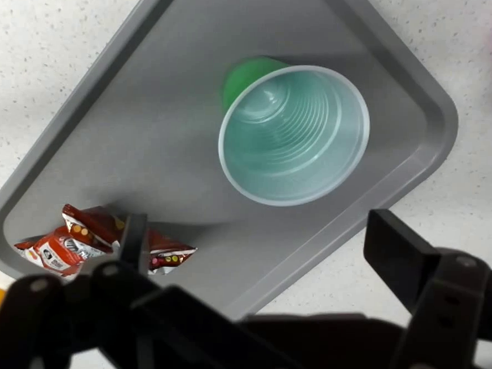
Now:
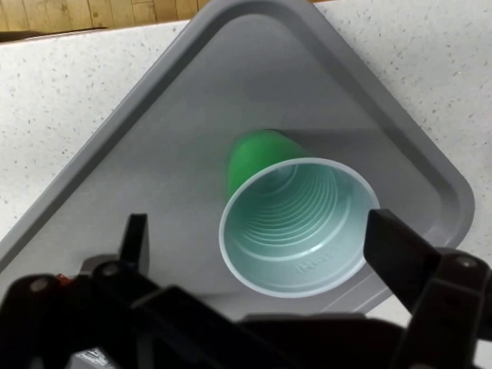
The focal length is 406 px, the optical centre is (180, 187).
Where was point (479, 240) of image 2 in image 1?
[462, 159]
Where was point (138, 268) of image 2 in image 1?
on the gripper
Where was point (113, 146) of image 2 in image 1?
[110, 81]
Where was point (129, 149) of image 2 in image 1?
[126, 83]
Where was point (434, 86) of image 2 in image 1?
[421, 4]
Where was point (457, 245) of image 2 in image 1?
[442, 164]
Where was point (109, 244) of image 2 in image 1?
[112, 180]
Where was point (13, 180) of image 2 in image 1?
[14, 121]
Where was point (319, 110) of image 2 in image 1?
[310, 34]
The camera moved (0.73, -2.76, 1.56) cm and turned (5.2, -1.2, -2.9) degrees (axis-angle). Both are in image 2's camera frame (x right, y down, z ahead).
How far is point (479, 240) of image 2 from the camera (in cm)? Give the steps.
Same point in image 1: (462, 159)
Lens distortion: small
Corrected for the turn = (462, 159) rotated by (-5.2, 1.2, 2.9) degrees = (475, 210)
Disparity in y = 210 - 240 = -30 px
Pixels from centre = 210 - 187 = 23 px
Depth = (focal length · move down - pixels from centre · move ahead) / disparity = (406 · (-2.76) - 23 · 1.56) / (-30) = (-1120.56 - 35.88) / (-30) = -1156.44 / (-30) = 38.5 cm
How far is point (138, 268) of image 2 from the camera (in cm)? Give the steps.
Same point in image 1: it moves with the camera, so can't triangulate
Depth by eye ≈ 12.7 cm
